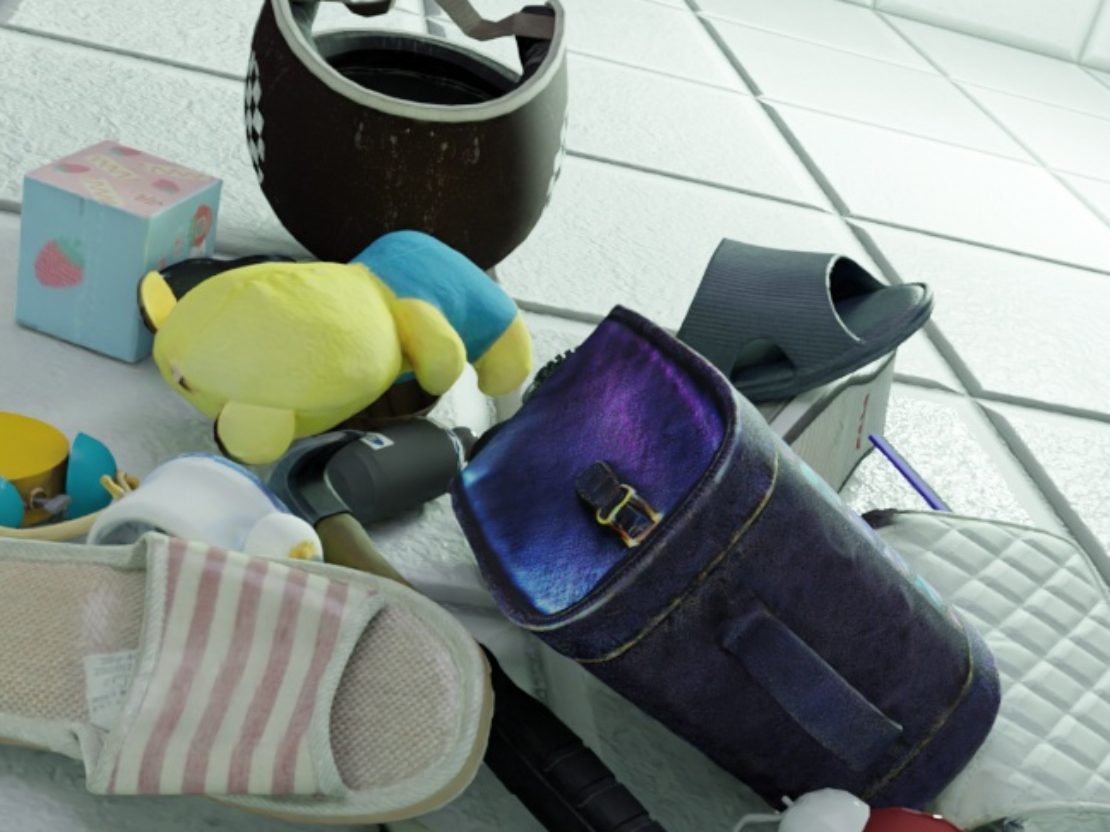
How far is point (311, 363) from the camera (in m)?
0.806
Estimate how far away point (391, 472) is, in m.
0.828
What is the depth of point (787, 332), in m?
0.899
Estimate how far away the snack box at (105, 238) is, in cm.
92.3
